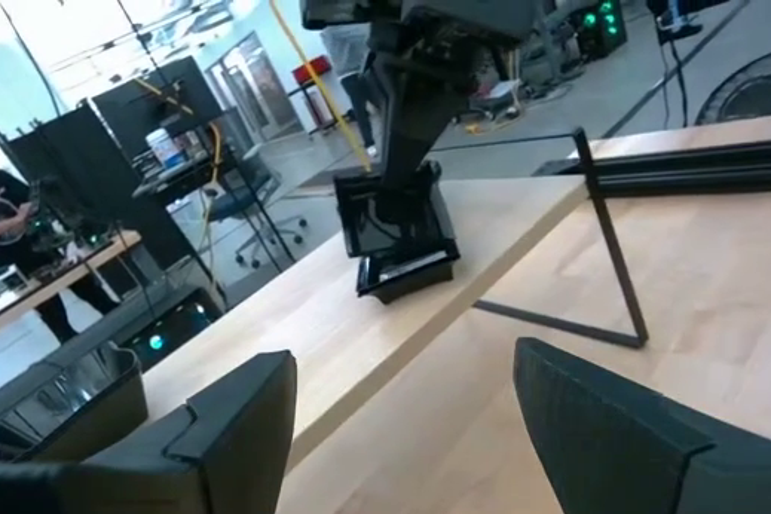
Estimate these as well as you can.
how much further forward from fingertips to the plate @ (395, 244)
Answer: Roughly 20.2 cm.
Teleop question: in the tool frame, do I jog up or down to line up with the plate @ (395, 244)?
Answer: Down.
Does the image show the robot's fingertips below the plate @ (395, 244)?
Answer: Yes.
